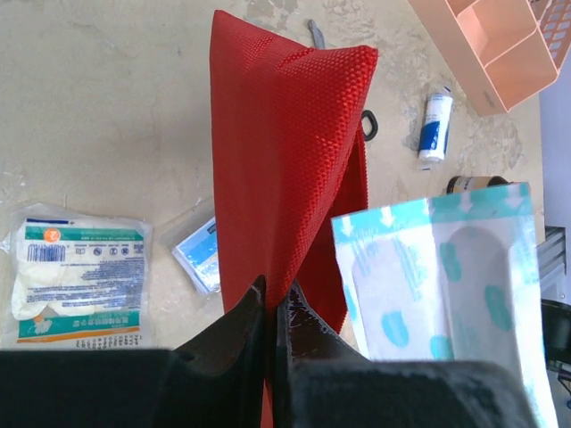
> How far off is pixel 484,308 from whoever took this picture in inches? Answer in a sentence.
Looking through the camera, pixel 484,308 is about 4.1 inches away.
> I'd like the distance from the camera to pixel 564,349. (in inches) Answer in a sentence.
The distance between the lens and pixel 564,349 is 18.2 inches.
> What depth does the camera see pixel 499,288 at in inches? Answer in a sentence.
From where the picture was taken, pixel 499,288 is about 4.0 inches away.
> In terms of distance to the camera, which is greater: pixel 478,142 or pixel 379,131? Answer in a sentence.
Looking at pixel 478,142 and pixel 379,131, the one further back is pixel 478,142.
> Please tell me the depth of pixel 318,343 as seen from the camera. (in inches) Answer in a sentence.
From the viewpoint of this photo, pixel 318,343 is 3.3 inches away.
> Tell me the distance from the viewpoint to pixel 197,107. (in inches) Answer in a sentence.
Measured from the camera, pixel 197,107 is 13.2 inches away.
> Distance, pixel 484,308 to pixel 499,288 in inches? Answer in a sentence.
The distance from pixel 484,308 to pixel 499,288 is 0.3 inches.
